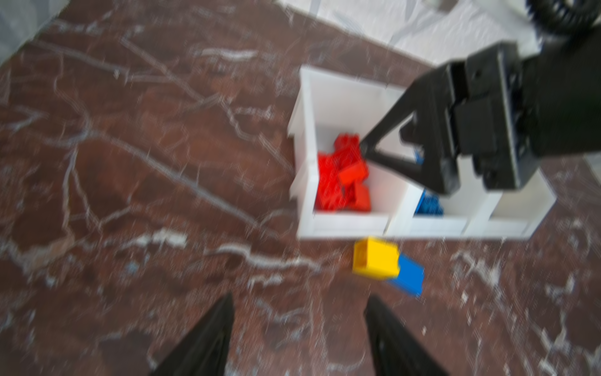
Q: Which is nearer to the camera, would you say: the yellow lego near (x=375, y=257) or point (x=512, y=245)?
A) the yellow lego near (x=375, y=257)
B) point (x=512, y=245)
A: A
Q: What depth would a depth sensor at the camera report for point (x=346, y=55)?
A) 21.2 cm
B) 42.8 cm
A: B
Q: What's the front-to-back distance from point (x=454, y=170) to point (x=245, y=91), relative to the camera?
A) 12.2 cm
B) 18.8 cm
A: B
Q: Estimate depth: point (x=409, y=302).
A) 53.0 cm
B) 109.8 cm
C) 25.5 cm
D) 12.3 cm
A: C
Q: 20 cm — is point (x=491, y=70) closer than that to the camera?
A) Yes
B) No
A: A
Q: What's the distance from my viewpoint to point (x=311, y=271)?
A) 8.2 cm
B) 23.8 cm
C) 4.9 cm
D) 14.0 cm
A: B
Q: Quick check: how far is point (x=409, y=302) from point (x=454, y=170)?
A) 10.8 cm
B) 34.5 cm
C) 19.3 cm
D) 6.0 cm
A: C
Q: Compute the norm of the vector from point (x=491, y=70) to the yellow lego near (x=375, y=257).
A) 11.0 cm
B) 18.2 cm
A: B
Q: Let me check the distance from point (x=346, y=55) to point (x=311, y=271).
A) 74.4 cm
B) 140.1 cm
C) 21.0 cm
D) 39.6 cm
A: D
